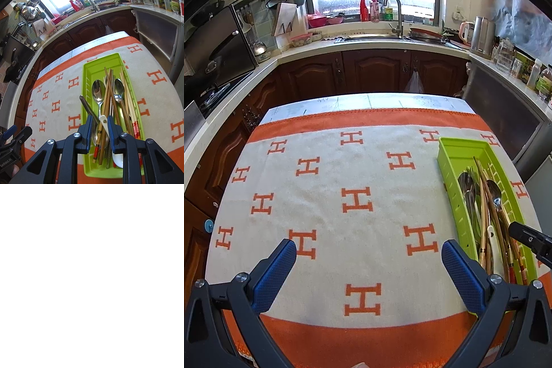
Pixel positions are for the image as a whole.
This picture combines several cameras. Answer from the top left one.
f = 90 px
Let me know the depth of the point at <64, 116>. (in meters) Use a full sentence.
In camera coordinates, the point at <64, 116> has a depth of 0.264 m.

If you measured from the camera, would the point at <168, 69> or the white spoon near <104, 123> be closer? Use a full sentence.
Comparing how far the point at <168, 69> and the white spoon near <104, 123> are from the camera, the nearer is the white spoon near <104, 123>.

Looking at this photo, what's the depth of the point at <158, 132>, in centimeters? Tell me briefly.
The point at <158, 132> is at a depth of 12.8 cm.

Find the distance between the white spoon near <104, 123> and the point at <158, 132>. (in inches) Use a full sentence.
The Euclidean distance from the white spoon near <104, 123> to the point at <158, 132> measures 4.9 in.

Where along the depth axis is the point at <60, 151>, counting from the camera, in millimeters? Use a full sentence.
Along the camera's viewing axis, the point at <60, 151> is 63 mm out.

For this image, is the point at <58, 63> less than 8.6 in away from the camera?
No

